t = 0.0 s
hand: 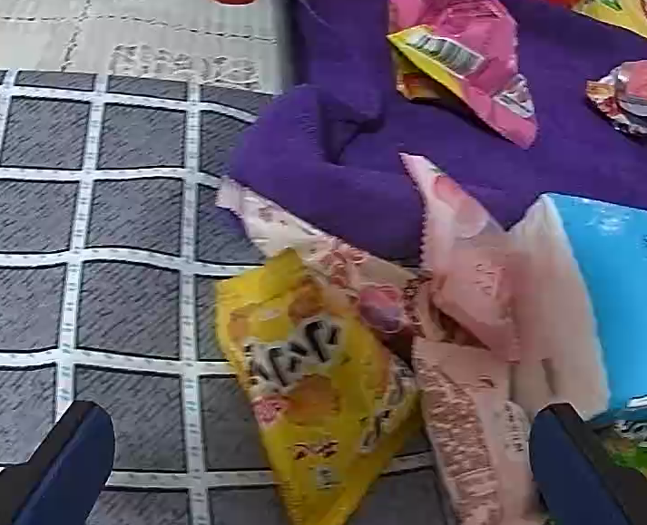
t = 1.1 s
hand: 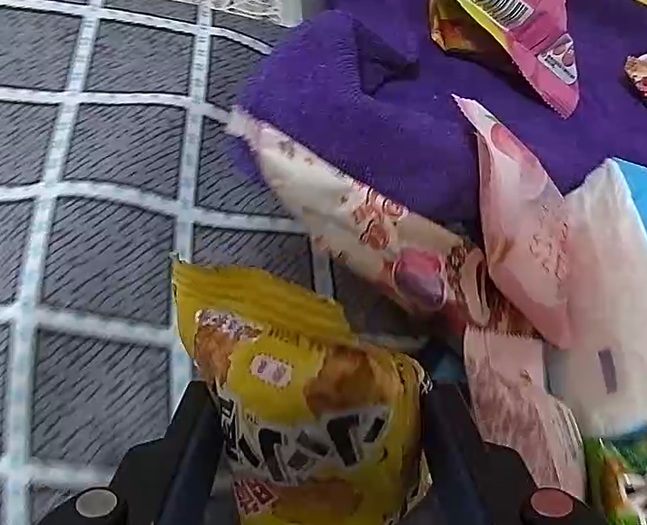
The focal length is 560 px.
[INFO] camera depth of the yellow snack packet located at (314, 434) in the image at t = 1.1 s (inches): 3.8
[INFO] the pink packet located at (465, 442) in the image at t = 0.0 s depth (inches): 6.7
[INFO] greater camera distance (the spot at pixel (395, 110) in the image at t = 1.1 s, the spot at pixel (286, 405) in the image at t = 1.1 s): spot at pixel (395, 110) in the image at t = 1.1 s
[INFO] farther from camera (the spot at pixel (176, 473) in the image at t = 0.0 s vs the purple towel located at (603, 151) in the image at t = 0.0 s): purple towel located at (603, 151) in the image at t = 0.0 s
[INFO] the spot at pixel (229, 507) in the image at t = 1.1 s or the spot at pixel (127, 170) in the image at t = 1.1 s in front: spot at pixel (229, 507) in the image at t = 1.1 s
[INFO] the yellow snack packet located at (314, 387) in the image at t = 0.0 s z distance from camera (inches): 6.0
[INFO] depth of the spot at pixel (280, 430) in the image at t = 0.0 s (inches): 6.2
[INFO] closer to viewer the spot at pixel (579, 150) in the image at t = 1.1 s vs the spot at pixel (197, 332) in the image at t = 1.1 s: spot at pixel (197, 332) in the image at t = 1.1 s
